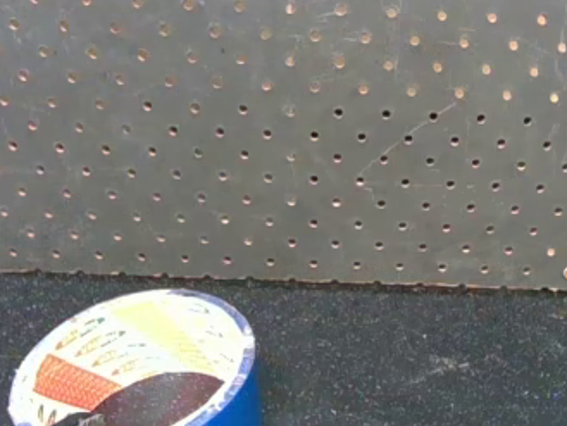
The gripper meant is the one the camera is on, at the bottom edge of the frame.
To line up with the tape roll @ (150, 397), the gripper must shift left.
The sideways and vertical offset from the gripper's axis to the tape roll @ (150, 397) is 11 cm left and 12 cm down.
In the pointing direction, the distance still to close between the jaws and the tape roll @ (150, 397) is 13 cm.
